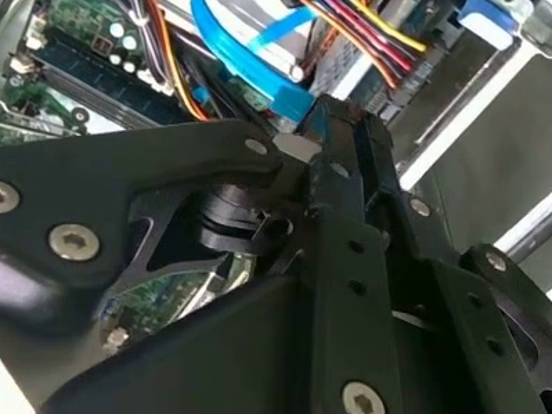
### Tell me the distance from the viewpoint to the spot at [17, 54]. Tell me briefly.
The camera is 32.1 cm from the spot at [17, 54].

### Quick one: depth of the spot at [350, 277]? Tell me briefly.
Depth: 8.6 cm.

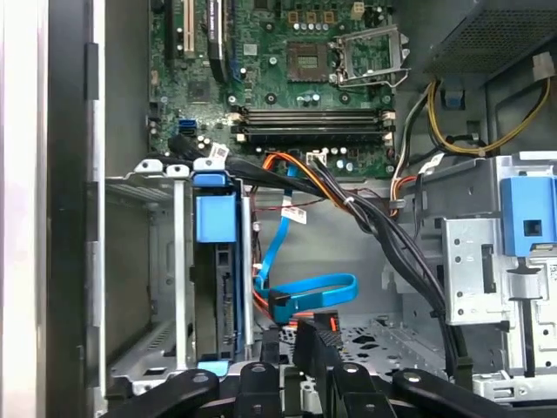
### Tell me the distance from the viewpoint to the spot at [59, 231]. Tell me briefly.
The camera is 17.4 cm from the spot at [59, 231].

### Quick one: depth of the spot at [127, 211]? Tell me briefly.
Depth: 28.5 cm.

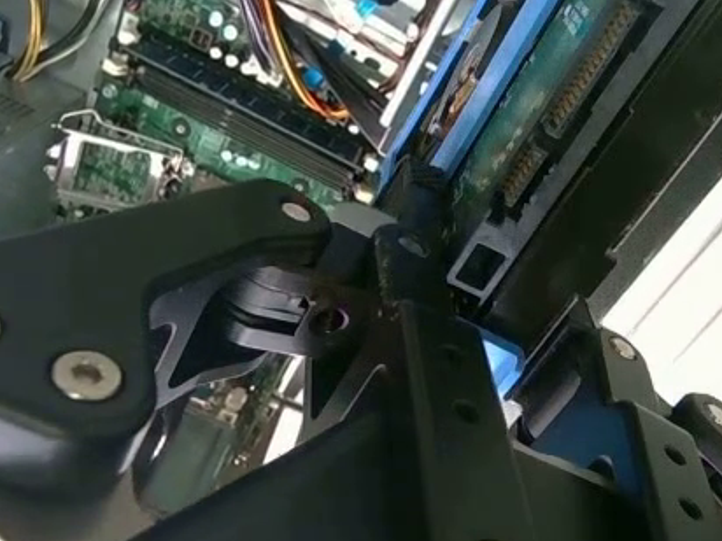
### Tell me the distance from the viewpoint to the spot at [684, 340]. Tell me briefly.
The camera is 44.9 cm from the spot at [684, 340].

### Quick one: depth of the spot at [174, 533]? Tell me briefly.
Depth: 6.5 cm.

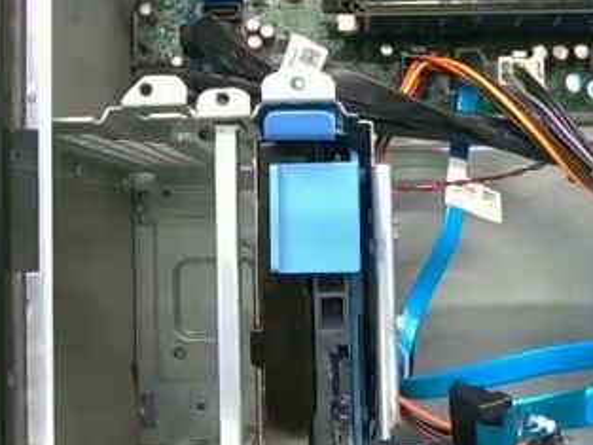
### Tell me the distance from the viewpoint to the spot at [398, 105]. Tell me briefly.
The camera is 25.1 cm from the spot at [398, 105].

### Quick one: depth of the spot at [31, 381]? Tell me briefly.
Depth: 17.2 cm.

